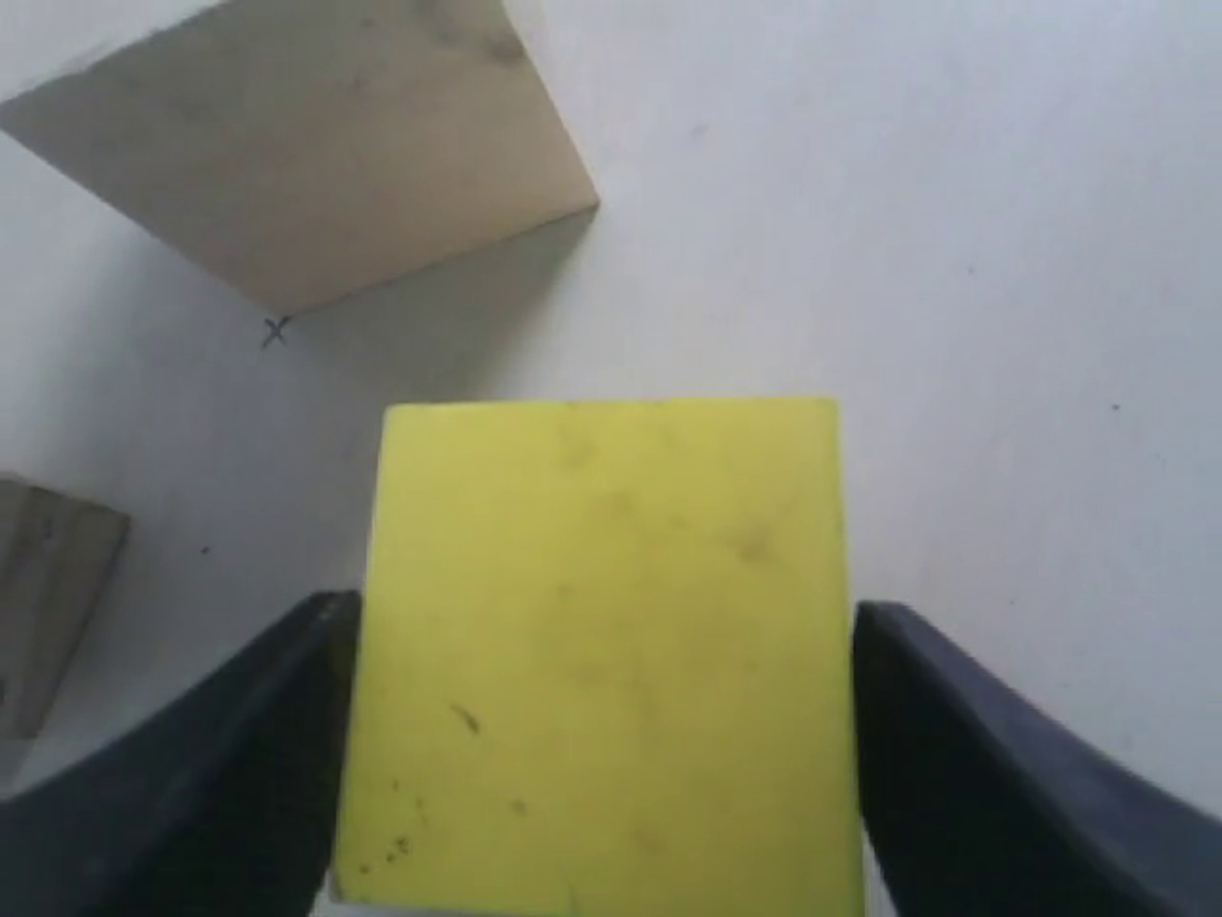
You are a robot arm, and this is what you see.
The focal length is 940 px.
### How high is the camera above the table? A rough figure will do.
7 inches.

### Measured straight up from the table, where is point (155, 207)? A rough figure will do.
2 inches.

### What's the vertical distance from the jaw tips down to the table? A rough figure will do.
2 inches.

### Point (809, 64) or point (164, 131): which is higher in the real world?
Point (164, 131).

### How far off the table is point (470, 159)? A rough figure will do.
1 inch.

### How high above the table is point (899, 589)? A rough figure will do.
0 inches.

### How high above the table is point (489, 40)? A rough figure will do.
2 inches.

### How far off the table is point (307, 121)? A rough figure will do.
2 inches.

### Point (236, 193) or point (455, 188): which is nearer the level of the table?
Point (455, 188).

